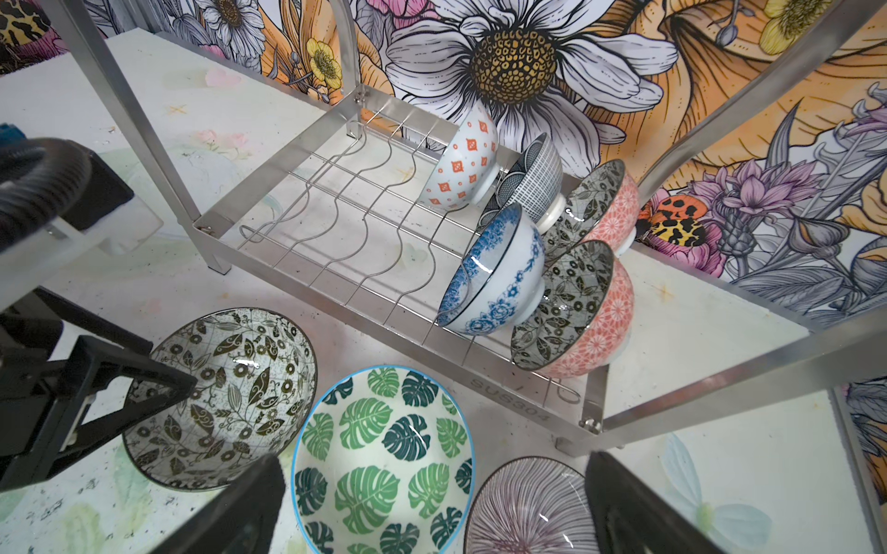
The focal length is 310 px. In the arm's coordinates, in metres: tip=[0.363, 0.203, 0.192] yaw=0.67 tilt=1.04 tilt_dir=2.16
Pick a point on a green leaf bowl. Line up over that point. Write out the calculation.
Green leaf bowl: at (385, 460)
Where the gripper would land: (398, 491)
Offset right in the image ≈ -0.012 m
Offset up in the image ≈ 0.020 m
Image right, in the arm's axes = (cos(yaw), sin(yaw)) = (cos(0.67), sin(0.67)) = (0.784, 0.621)
Image up, in the arm's axes = (-sin(yaw), cos(yaw)) = (-0.621, 0.784)
Move = offset right × image right + offset up × image up = -0.012 × (0.784, 0.621) + 0.020 × (-0.621, 0.784) = (-0.022, 0.008) m
Target = tip + move = (0.363, 0.203) + (-0.022, 0.008) = (0.341, 0.211) m
Distance to move = √((-0.022)² + 0.008²) = 0.023 m
Lined up already (within 0.02 m)? 0.023 ≥ 0.02, so no
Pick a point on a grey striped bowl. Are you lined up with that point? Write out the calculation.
Grey striped bowl: at (528, 508)
Where the gripper would land: (398, 491)
Offset right in the image ≈ 0.099 m
Offset up in the image ≈ -0.011 m
Image right, in the arm's axes = (cos(yaw), sin(yaw)) = (cos(0.67), sin(0.67)) = (0.784, 0.621)
Image up, in the arm's axes = (-sin(yaw), cos(yaw)) = (-0.621, 0.784)
Move = offset right × image right + offset up × image up = 0.099 × (0.784, 0.621) + (-0.011) × (-0.621, 0.784) = (0.084, 0.053) m
Target = tip + move = (0.363, 0.203) + (0.084, 0.053) = (0.447, 0.256) m
Distance to move = √(0.084² + 0.053²) = 0.099 m
Lined up (within 0.02 m)? 0.099 ≥ 0.02, so no
